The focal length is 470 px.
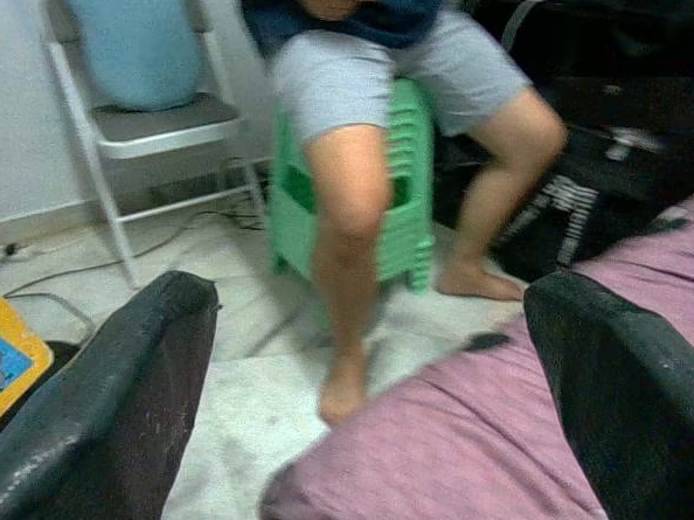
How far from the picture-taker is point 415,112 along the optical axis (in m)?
0.932

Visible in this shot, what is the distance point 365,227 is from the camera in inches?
27.66

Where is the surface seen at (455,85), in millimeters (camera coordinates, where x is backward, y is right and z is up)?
(-893, 201, 324)

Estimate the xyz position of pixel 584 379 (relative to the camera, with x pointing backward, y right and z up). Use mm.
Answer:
(-82, 40, -20)

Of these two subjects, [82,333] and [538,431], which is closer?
[538,431]

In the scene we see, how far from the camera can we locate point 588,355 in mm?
81

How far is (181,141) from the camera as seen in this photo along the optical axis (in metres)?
1.108

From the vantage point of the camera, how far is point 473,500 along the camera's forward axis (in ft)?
1.186

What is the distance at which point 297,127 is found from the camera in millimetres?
747

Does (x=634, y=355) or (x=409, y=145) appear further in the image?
(x=409, y=145)

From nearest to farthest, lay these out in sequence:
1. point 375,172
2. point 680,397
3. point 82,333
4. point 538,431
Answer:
1. point 680,397
2. point 538,431
3. point 375,172
4. point 82,333

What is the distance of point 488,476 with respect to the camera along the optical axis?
1.250 ft

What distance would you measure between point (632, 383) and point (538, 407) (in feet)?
1.389

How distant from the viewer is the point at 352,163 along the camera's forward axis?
69.9 cm

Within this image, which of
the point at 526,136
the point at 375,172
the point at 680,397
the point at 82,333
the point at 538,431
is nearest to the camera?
the point at 680,397

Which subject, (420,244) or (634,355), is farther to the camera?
(420,244)

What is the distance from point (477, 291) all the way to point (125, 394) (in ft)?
3.733

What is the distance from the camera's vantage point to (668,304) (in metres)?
0.603

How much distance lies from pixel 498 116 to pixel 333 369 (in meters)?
0.580

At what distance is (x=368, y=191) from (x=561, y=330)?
61.7cm

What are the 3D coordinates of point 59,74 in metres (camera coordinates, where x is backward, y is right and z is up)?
(-1.121, -0.683, 0.441)

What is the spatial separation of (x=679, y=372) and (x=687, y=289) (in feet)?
2.265

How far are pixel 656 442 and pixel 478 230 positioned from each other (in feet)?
3.280
